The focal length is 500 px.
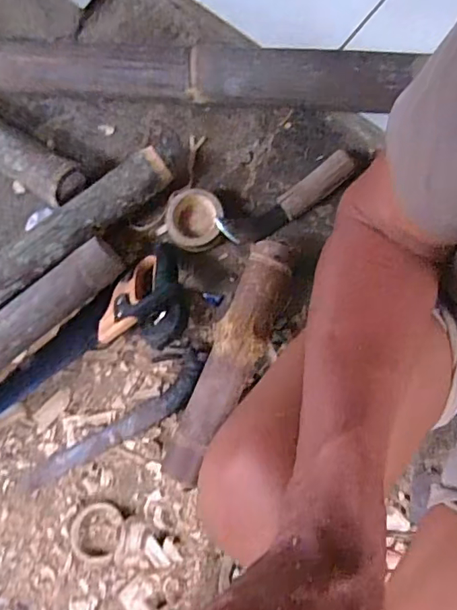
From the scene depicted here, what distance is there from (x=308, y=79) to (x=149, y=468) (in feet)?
1.963

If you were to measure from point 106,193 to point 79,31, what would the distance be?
33.7cm

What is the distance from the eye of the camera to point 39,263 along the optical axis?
0.760 meters

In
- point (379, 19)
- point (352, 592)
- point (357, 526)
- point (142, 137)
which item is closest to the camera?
point (352, 592)

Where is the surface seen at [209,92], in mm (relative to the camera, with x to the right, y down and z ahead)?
(-25, -314, 721)

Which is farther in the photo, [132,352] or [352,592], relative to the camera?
[132,352]

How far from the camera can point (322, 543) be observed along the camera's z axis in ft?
0.728

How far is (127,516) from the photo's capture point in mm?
748

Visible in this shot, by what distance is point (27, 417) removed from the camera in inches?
31.45

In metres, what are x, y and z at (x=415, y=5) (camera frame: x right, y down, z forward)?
(0.291, -0.467, 0.716)

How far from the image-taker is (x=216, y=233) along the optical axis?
2.535 ft

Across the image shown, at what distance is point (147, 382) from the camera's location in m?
0.780

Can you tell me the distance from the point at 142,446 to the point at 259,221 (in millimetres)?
374

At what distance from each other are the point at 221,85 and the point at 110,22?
0.926 feet

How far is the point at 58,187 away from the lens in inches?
31.17

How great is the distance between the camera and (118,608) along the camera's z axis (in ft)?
2.413

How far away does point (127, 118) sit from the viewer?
83.8 cm

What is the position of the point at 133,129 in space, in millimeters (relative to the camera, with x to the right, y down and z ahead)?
(-155, -296, 843)

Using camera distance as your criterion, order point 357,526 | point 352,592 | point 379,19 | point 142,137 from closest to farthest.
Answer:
point 352,592 < point 357,526 < point 379,19 < point 142,137

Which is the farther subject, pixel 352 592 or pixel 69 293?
pixel 69 293

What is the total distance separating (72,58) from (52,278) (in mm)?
333

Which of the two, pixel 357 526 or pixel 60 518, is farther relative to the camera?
pixel 60 518

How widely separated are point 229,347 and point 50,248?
0.988 feet
